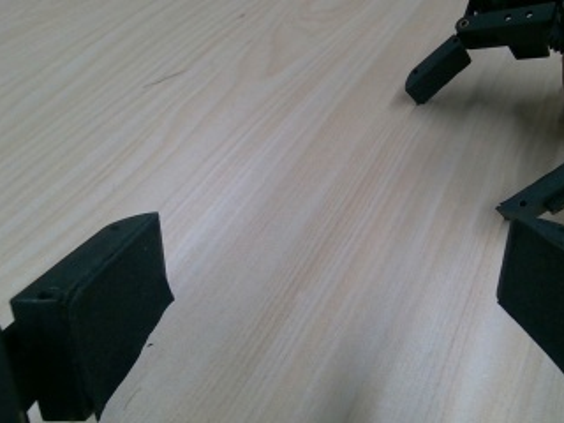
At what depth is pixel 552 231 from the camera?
0.079 meters

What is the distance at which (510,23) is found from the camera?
0.197 meters

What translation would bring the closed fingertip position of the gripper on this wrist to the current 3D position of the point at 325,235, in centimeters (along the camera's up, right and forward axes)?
(-0.6, 0.6, 8.0)

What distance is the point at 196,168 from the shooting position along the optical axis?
0.699 feet

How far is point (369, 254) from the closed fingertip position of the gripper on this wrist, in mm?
81

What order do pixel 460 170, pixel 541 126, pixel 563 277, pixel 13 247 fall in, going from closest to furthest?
pixel 563 277 < pixel 13 247 < pixel 460 170 < pixel 541 126

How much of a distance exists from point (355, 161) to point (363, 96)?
0.059m

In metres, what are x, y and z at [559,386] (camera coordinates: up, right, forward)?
(-0.073, 0.115, 0.152)

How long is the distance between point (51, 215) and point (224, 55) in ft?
0.510

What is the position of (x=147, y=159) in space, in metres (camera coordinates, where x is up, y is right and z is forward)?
(0.029, -0.075, 0.216)

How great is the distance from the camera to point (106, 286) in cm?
7.1

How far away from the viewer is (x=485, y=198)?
0.208m

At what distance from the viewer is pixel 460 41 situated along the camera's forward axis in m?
0.219

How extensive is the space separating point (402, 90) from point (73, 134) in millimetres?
210

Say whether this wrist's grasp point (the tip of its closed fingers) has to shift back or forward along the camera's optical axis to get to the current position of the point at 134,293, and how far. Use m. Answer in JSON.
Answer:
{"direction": "back", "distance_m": 0.032}

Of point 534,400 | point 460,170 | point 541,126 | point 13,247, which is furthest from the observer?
point 541,126

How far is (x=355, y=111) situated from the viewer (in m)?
0.245

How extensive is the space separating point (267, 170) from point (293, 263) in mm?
60

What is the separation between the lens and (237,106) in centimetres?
24.3

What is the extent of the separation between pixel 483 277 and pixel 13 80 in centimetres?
30.3

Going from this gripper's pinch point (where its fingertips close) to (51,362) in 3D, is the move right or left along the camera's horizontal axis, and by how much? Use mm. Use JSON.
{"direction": "left", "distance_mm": 52}

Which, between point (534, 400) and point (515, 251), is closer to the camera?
point (515, 251)

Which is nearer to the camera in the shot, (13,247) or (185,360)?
(185,360)

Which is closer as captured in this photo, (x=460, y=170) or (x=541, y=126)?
(x=460, y=170)

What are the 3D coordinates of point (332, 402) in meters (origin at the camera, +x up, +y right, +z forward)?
(-0.075, 0.020, 0.148)

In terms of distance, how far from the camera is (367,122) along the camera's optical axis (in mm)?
240

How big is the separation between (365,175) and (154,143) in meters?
0.123
